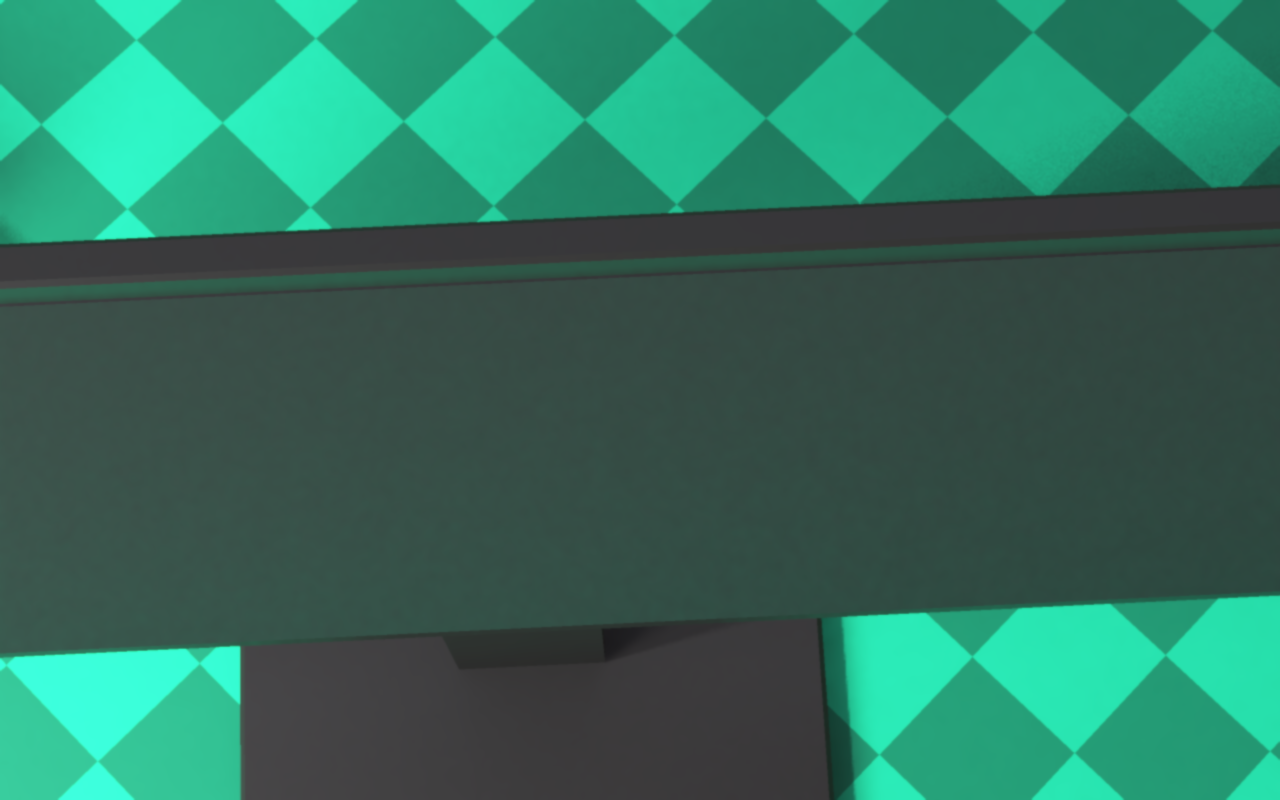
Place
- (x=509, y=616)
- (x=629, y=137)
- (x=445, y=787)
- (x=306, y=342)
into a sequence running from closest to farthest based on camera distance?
(x=306, y=342) < (x=509, y=616) < (x=445, y=787) < (x=629, y=137)

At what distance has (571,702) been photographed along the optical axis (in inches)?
34.12

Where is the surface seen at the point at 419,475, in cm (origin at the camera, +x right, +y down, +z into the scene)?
(-5.0, 1.7, 53.0)

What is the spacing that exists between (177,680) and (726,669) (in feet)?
0.683

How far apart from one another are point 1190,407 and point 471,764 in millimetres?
422

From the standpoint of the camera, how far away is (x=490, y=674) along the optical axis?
0.869 m

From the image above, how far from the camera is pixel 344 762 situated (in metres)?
0.861

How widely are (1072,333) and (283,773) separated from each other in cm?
49.1

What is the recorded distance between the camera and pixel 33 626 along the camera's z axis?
0.688m

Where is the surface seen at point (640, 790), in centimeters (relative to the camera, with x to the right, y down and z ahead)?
(0.0, 14.5, 85.8)

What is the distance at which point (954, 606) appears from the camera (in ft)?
2.401

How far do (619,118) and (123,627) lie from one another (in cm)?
33.7

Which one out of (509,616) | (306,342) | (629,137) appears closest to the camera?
(306,342)

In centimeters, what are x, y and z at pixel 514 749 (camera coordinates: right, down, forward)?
(-4.7, 13.0, 86.2)

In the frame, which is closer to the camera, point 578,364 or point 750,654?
point 578,364

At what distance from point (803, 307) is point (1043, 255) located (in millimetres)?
46

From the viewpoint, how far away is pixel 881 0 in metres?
0.953

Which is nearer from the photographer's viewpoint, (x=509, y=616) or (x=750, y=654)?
(x=509, y=616)

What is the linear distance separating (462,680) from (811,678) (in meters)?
0.131

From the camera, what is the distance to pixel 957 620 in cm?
88.4

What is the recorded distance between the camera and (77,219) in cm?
92.8

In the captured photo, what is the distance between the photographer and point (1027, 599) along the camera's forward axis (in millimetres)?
726
